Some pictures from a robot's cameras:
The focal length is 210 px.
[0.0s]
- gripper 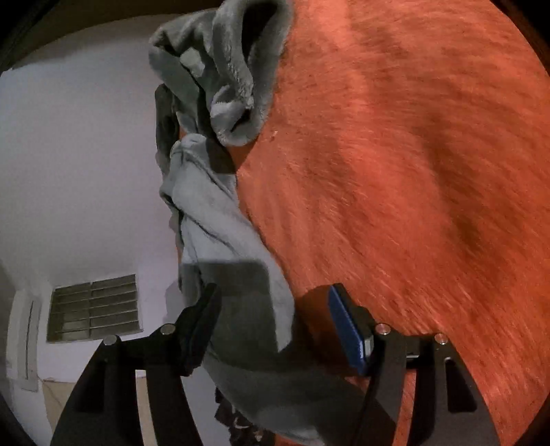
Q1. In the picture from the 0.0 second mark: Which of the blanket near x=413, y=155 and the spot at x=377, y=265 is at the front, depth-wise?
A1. blanket near x=413, y=155

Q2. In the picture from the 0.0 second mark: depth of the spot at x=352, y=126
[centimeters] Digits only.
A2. 9.3

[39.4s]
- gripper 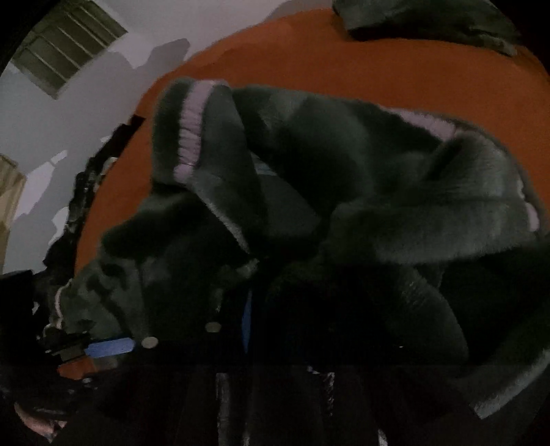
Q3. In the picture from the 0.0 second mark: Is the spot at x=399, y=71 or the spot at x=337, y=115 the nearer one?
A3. spot at x=399, y=71

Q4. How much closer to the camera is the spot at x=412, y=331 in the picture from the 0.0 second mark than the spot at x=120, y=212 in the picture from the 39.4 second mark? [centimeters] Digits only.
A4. 23.3

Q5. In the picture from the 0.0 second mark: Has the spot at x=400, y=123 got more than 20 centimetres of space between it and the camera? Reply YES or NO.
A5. NO

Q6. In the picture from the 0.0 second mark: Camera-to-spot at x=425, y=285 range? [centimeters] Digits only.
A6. 7.6

